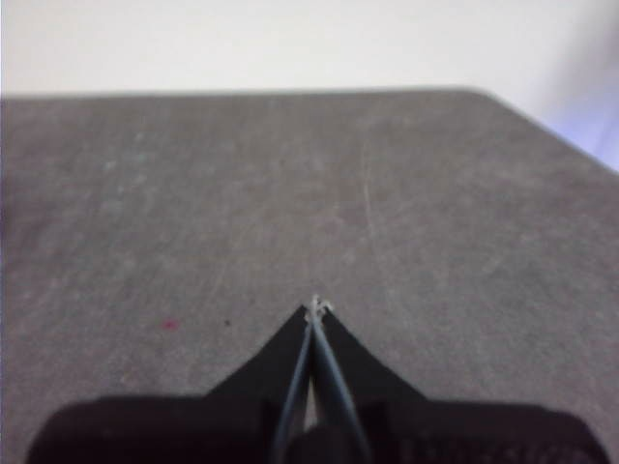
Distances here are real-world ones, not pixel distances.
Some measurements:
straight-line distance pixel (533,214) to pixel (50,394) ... 41.6 centimetres
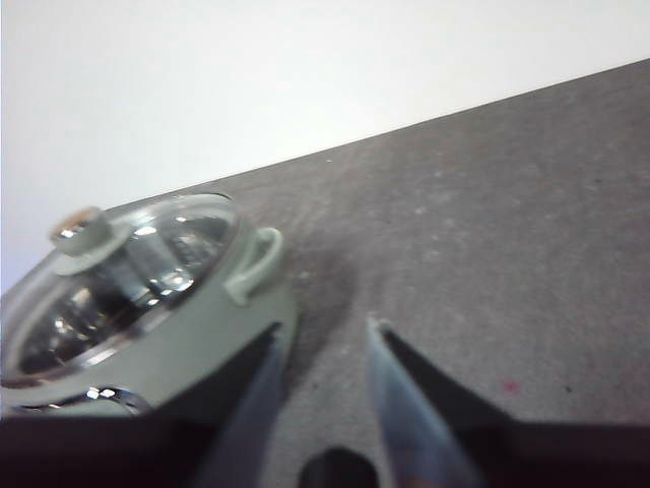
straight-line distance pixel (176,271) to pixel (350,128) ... 43.1 centimetres
